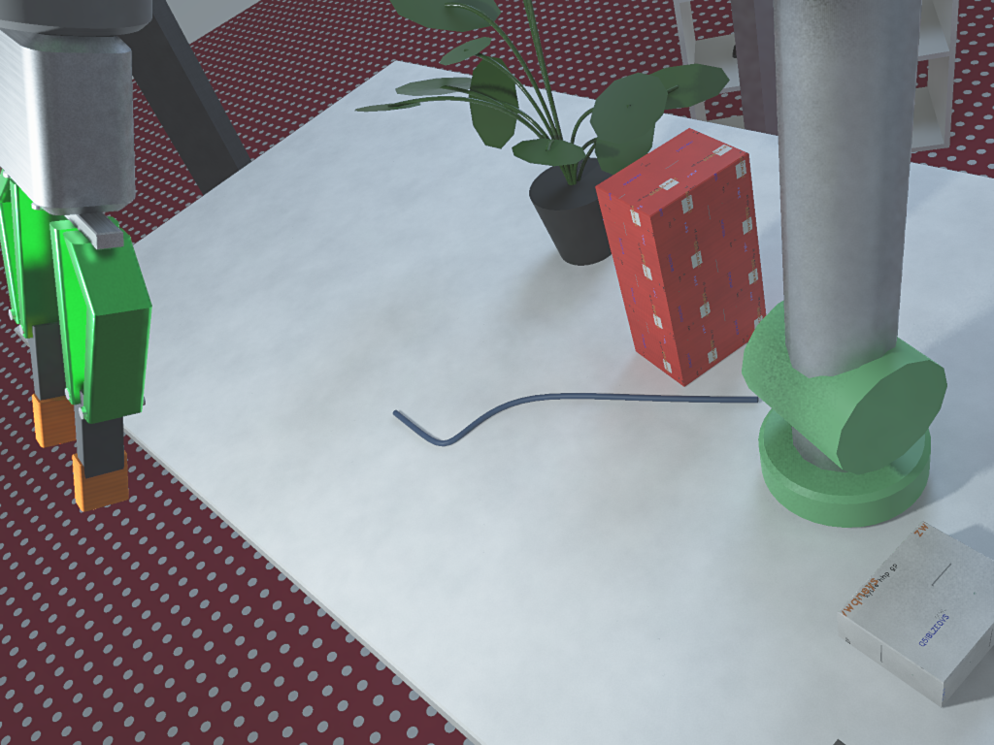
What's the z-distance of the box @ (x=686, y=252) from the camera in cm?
It's about 69.1 cm away.

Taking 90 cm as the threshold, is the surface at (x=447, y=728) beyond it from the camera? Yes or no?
Yes.

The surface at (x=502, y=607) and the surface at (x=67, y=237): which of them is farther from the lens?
The surface at (x=502, y=607) is the farther one.

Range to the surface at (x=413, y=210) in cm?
109.4 cm from the camera.

